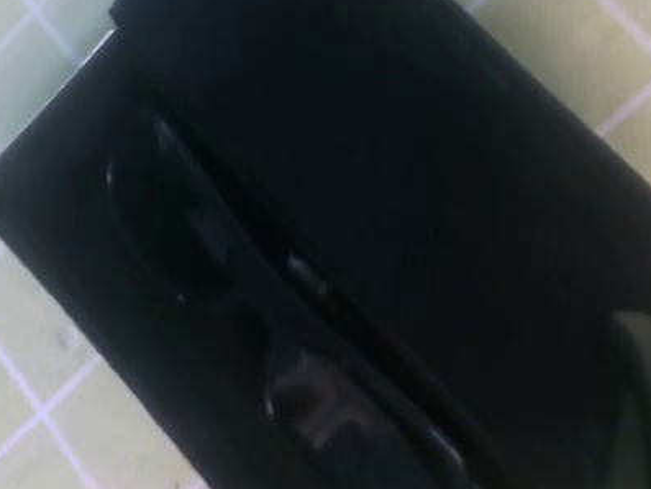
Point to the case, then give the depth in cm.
(427,125), 21.7 centimeters
